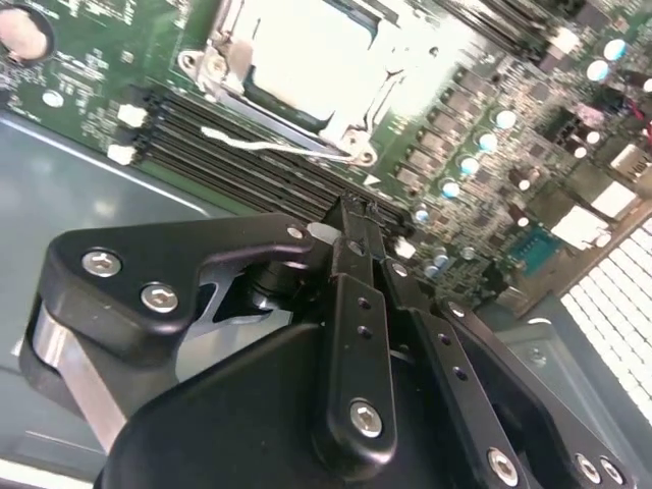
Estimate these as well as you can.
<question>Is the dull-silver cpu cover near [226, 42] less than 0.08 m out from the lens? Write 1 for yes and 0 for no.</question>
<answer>0</answer>
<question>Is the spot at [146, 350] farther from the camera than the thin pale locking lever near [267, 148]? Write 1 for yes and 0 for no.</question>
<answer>0</answer>
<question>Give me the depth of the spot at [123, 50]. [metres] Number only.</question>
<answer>0.178</answer>
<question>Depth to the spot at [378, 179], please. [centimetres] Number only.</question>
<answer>21.1</answer>
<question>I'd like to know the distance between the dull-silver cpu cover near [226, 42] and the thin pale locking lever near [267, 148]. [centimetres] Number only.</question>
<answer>5.0</answer>
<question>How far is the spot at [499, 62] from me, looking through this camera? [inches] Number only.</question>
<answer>7.1</answer>
